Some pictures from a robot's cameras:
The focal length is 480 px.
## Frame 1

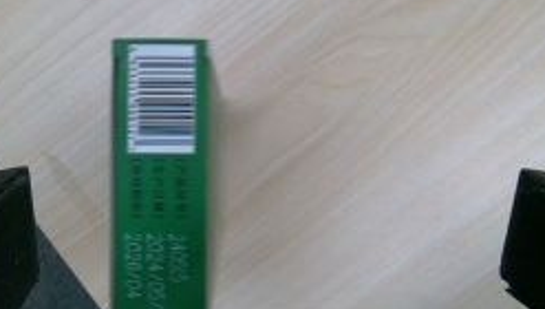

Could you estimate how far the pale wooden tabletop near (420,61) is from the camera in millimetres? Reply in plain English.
It's about 281 mm away.
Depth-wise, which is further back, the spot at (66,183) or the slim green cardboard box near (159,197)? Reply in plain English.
The spot at (66,183) is deeper.
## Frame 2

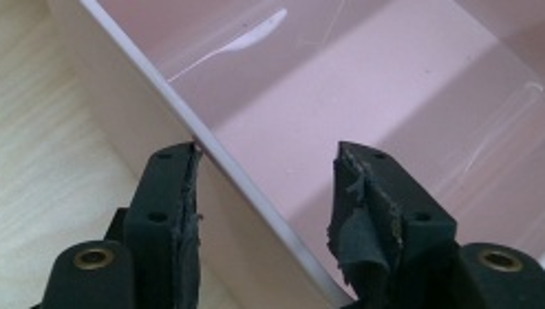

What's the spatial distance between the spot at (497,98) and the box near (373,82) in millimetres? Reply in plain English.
Looks like 68 mm.
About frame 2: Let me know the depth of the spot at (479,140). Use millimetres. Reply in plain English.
Somewhere near 257 mm.
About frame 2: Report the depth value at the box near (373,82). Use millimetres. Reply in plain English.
It's about 260 mm away.
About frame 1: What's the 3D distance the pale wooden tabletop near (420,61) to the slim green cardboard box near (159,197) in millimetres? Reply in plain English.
Roughly 196 mm.
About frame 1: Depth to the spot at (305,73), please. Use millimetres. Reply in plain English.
Maybe 279 mm.
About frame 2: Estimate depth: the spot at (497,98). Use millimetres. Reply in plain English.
About 269 mm.
